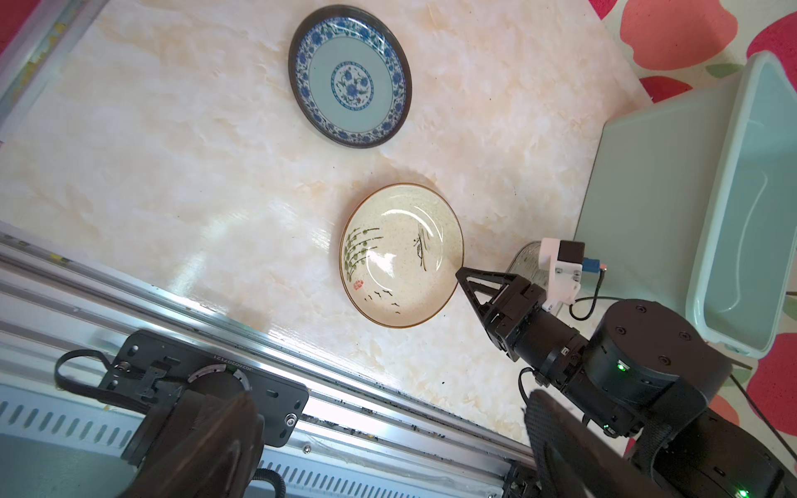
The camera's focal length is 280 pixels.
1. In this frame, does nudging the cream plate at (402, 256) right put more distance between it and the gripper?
Yes.
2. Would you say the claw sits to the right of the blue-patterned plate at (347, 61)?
Yes.
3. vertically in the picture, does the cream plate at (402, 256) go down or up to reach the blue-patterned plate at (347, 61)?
Up.
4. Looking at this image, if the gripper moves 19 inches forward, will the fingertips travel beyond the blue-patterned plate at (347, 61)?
Yes.
